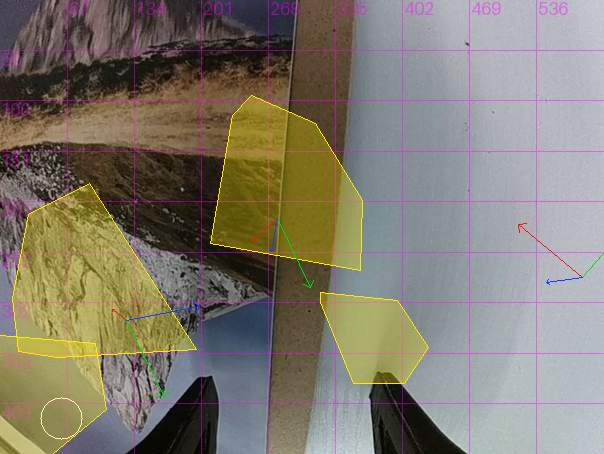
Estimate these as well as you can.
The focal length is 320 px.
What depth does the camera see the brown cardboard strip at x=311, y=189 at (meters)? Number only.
0.083
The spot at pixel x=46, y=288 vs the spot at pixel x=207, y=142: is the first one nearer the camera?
No.
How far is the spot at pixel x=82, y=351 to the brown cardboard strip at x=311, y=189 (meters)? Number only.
0.125
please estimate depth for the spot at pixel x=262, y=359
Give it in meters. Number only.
0.095
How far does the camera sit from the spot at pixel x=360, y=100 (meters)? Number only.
0.079
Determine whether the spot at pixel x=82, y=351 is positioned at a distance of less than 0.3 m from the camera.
Yes.
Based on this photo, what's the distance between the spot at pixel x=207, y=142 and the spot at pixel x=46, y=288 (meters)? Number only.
0.108
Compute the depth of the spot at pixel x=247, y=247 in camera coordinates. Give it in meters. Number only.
0.089
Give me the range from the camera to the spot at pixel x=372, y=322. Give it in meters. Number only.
0.088
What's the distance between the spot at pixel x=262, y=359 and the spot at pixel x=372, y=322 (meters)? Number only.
0.036
